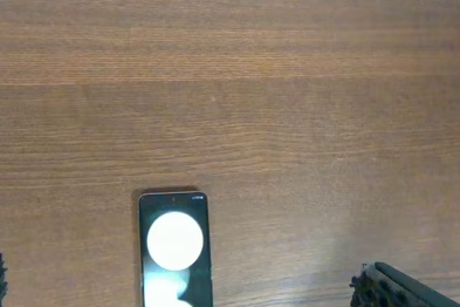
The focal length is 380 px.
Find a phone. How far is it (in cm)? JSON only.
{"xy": [176, 237], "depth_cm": 38.1}
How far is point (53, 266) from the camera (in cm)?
35.8
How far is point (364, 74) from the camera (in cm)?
46.9
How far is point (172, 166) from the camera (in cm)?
39.8
